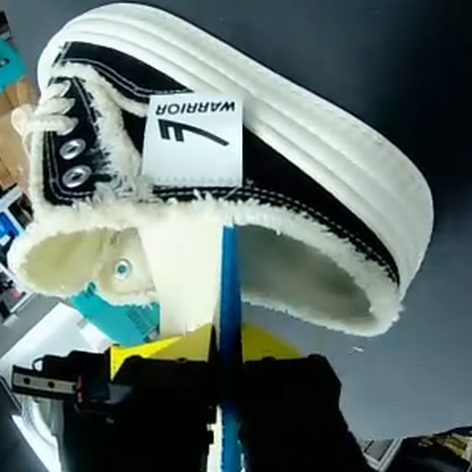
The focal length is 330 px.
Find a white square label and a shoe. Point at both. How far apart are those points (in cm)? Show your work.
White square label: at (194, 127), depth ≈ 11.6 cm
Shoe: at (331, 206), depth ≈ 10.6 cm
Offset in the image plane ≈ 5.4 cm
Depth offset = 11.6 - 10.6 = 1.0 cm
Total distance = sqrt(offset in the image plane^2 + depth offset^2) = sqrt(5.4^2 + 1.0^2) = 5.5 cm
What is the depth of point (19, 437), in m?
2.381
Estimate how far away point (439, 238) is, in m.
0.122
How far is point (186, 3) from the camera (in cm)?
14.1
